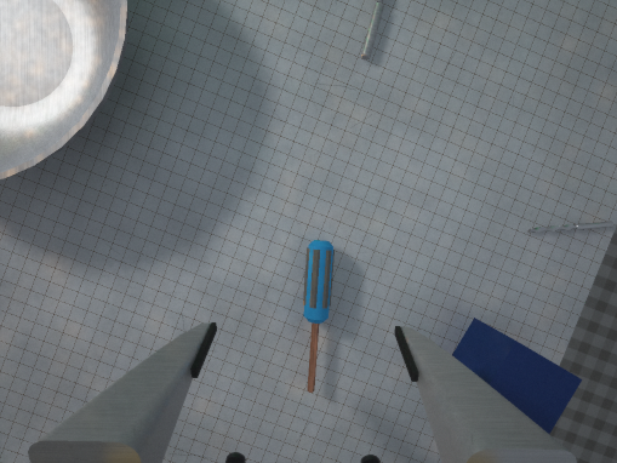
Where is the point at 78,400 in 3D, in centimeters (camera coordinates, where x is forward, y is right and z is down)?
(21.7, -14.5, 10.6)

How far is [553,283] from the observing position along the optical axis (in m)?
0.23

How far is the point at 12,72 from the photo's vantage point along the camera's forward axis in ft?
0.67

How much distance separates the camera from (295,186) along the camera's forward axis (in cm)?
21.7

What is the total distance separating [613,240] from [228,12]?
1124 millimetres

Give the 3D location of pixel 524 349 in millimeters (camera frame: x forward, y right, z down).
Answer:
(182, 114, 62)

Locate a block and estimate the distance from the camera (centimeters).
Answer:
[518,373], 18.2 centimeters

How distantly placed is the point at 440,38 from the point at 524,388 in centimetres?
21.0

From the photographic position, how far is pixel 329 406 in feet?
0.73

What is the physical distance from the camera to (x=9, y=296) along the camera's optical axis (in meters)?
0.21

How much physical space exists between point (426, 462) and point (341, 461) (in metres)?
0.06

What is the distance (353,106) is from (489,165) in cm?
9.5

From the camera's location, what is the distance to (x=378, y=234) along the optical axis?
220 millimetres

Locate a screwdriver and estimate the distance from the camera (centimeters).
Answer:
(316, 295), 20.4 centimeters

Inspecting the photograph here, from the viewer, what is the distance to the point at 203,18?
8.31 inches

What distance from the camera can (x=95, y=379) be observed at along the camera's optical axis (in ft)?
0.71
